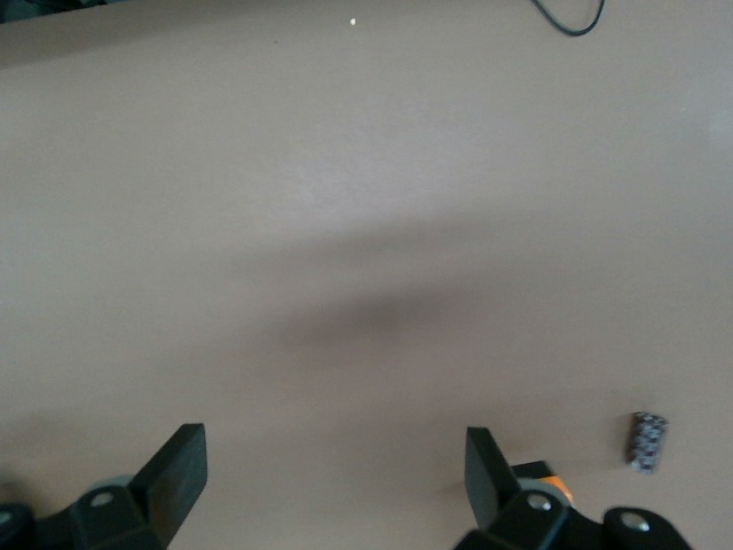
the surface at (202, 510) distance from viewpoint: 21.1 in
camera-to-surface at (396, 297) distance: 19.3 in
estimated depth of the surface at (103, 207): 18.7 in
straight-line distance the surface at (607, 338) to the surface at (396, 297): 9.6 in
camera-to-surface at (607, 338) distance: 19.7 in
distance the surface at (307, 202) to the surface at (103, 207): 8.7 in
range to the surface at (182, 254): 19.0 in
